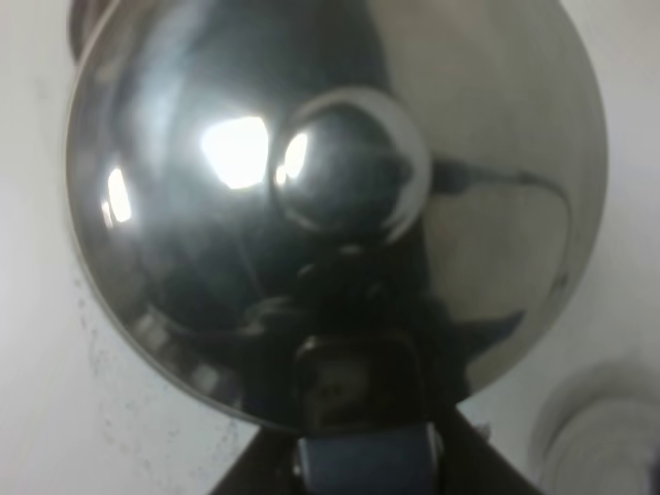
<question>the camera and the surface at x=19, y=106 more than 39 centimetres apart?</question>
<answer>No</answer>
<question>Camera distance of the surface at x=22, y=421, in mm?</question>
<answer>In this image, the depth of the surface at x=22, y=421 is roughly 286 millimetres.</answer>
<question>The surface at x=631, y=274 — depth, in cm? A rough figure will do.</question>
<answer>From the lens, the surface at x=631, y=274 is about 32 centimetres away.</answer>
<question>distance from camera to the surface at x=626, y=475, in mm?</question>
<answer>The surface at x=626, y=475 sits 304 millimetres from the camera.</answer>
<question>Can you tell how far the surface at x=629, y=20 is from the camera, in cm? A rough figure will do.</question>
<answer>From the viewpoint of this photo, the surface at x=629, y=20 is 33 centimetres away.</answer>
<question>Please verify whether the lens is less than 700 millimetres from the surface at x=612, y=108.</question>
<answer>Yes</answer>
